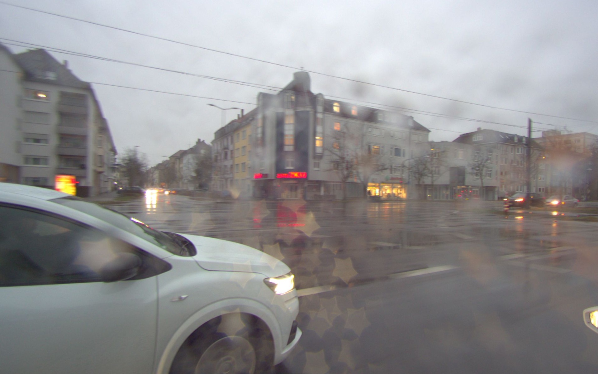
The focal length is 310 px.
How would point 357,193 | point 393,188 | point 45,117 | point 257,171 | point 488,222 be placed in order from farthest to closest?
point 393,188 > point 357,193 > point 257,171 > point 45,117 > point 488,222

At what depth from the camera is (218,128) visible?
30.9 meters

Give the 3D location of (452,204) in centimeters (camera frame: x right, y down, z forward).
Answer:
(1261, 121, 2561)

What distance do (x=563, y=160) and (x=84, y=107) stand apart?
56837mm

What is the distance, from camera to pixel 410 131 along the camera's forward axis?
61.8 m

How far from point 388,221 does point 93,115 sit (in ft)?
172

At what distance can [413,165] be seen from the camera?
6205 cm

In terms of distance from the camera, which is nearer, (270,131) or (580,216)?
(580,216)

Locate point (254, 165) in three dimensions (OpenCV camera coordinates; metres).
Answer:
(-8.10, -3.91, 52.90)

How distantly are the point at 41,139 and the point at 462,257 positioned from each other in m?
49.3

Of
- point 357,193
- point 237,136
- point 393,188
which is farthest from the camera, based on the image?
point 237,136

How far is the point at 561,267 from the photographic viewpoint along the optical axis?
20.0ft

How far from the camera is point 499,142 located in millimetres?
71200

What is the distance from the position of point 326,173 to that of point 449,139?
26.9 metres

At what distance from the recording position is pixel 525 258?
22.4 feet

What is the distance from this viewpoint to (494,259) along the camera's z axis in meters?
6.82

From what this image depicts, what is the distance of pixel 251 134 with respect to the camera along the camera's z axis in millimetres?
57104

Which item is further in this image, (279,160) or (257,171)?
(257,171)

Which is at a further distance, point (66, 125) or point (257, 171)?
point (257, 171)

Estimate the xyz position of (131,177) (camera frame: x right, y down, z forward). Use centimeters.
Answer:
(-3047, -200, 5499)

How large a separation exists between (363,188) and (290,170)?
50.6 feet

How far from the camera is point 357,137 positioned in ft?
180

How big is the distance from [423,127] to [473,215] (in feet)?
138
